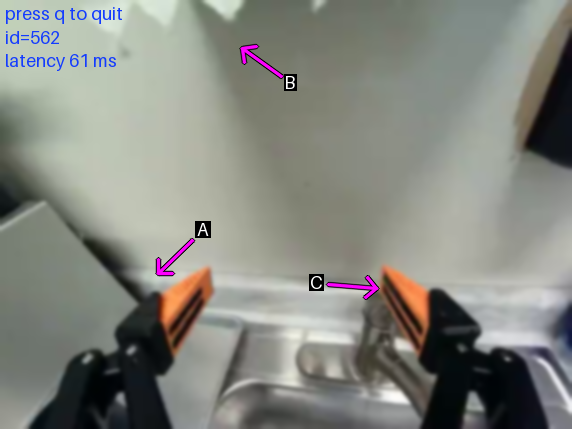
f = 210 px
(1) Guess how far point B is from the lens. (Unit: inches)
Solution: 8.6 inches.
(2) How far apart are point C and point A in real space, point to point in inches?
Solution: 18.3 inches.
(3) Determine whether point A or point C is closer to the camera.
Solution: Point C.
